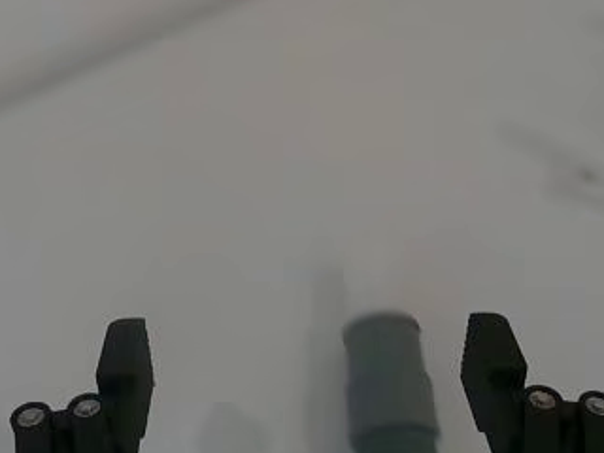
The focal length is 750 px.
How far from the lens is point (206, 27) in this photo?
350mm

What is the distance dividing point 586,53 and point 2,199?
0.265 metres

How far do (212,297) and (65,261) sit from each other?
0.060 m

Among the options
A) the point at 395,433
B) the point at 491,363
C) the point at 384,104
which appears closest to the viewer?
the point at 491,363

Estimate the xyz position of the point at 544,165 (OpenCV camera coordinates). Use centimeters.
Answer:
(9.7, -2.5, 30.2)

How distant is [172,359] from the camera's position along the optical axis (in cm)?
23.6

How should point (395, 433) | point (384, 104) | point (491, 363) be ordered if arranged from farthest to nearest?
point (384, 104) > point (395, 433) > point (491, 363)

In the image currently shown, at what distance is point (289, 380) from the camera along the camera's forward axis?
0.773 ft

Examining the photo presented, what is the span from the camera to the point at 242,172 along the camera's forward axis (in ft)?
0.950

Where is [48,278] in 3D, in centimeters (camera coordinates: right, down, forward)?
(-9.2, 1.9, 26.7)

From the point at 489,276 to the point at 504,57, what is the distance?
124 mm

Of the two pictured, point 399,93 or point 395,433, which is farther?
point 399,93

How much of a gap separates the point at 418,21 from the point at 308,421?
20.7 centimetres

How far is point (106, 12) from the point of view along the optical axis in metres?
0.343

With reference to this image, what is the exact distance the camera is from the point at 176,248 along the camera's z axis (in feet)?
0.871

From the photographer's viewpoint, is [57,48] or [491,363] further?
[57,48]

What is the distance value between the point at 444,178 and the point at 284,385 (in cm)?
11.0

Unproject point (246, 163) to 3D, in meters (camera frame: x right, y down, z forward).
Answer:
(-0.022, -0.025, 0.293)

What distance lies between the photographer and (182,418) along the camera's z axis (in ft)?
0.736

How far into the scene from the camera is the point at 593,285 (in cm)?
26.6

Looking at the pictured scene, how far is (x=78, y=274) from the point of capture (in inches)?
10.46

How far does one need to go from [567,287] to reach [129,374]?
0.570 feet
